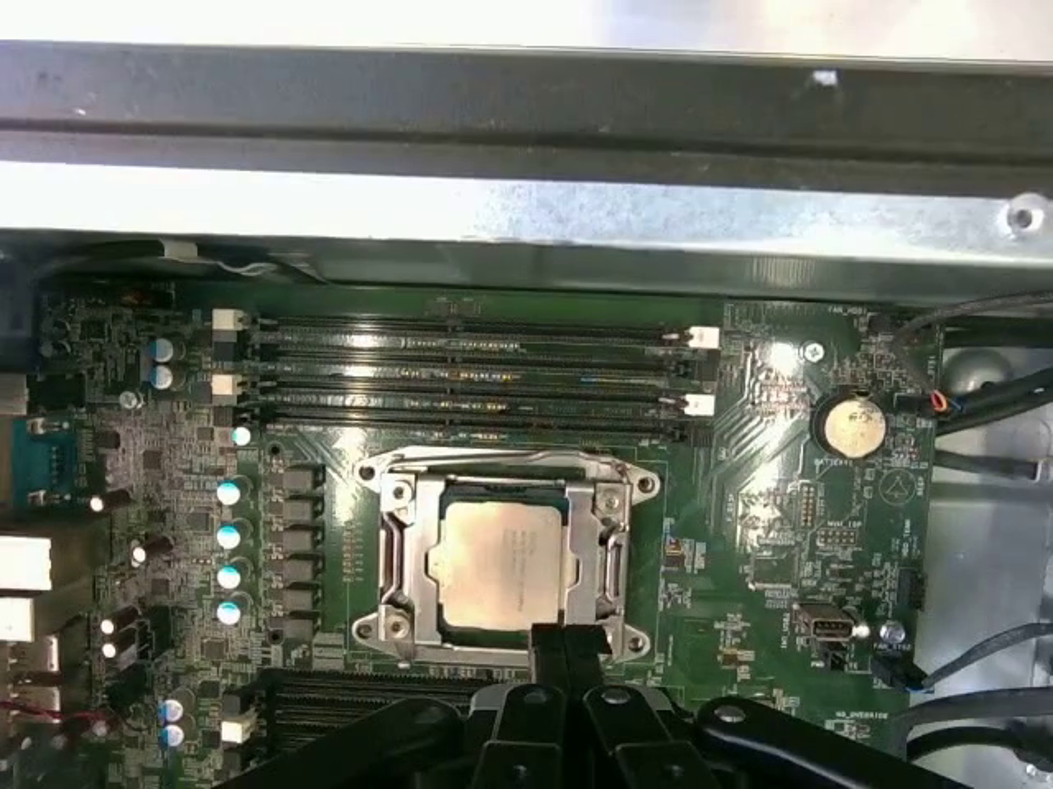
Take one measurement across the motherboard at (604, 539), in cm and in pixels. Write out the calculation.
Physical size ≈ 28.6 cm
Opposite edges: (101, 533), (924, 543)
Size in pixels = √((924 - 101)² + (543 - 533)²) = 823 px
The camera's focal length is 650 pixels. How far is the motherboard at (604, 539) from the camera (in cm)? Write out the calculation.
Depth = focal length · physical size / size in pixels = 650 · 28.6 / 823 = 22.6 cm
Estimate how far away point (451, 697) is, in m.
0.226
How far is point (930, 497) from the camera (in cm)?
23.5
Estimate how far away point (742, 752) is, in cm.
10.2
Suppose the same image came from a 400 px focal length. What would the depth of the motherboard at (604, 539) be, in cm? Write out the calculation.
Depth = focal length · physical size / size in pixels = 400 · 28.6 / 823 = 13.9 cm
